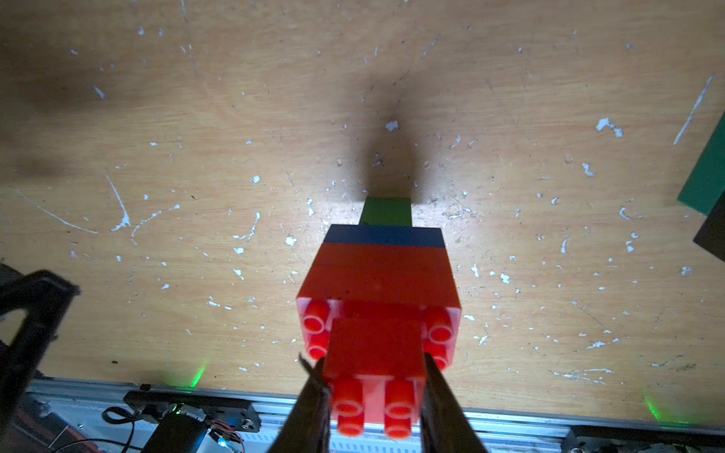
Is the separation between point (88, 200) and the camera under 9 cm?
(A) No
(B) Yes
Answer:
(A) No
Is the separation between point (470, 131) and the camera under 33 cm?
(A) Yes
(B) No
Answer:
(A) Yes
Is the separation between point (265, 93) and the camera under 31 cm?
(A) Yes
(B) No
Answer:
(A) Yes
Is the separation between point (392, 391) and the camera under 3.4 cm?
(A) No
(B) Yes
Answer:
(A) No
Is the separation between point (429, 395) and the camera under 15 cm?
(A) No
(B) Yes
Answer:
(B) Yes
